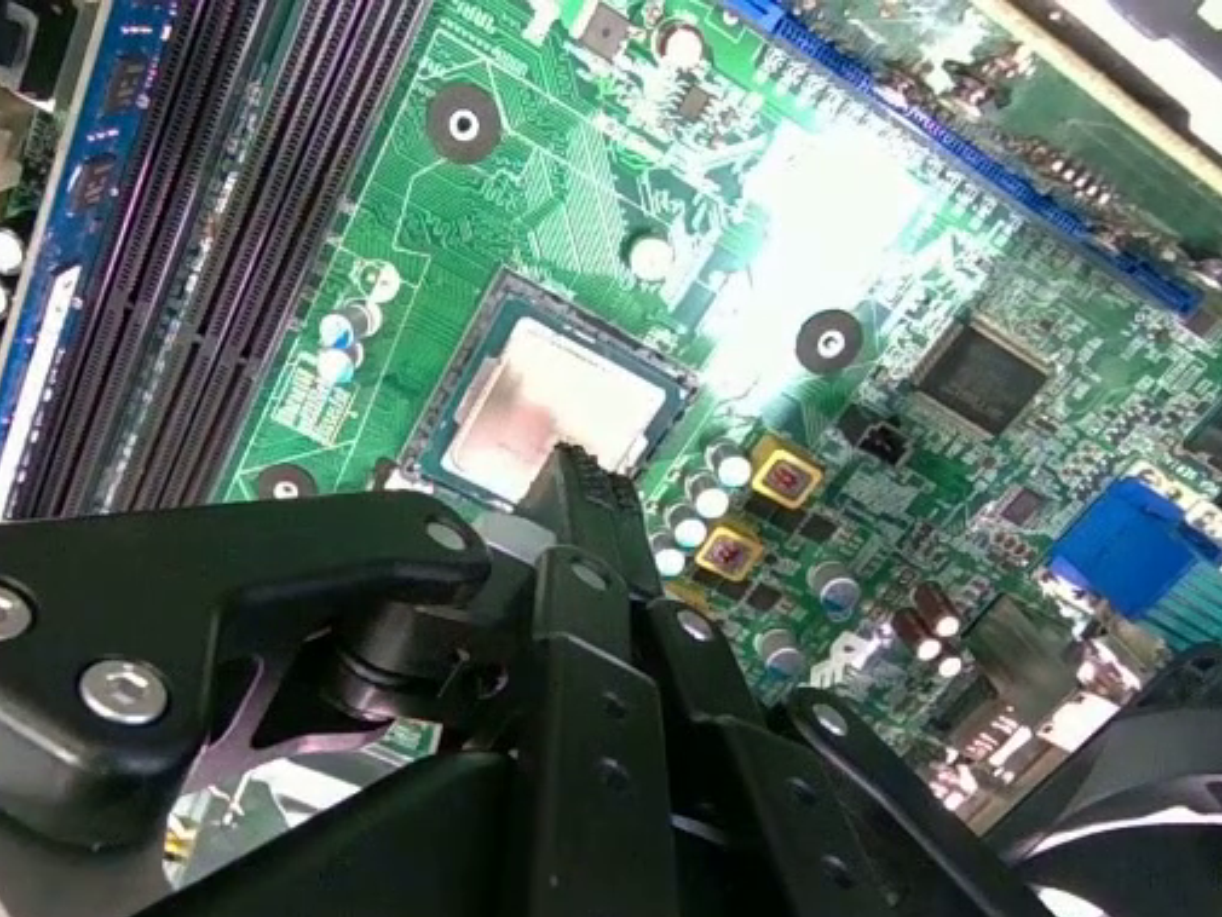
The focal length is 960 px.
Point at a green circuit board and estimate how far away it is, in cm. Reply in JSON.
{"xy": [792, 204], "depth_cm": 16.1}
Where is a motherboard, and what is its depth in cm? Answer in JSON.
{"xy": [923, 349], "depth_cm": 17.4}
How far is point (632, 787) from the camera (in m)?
0.083
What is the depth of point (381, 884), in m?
0.070
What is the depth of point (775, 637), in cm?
20.5
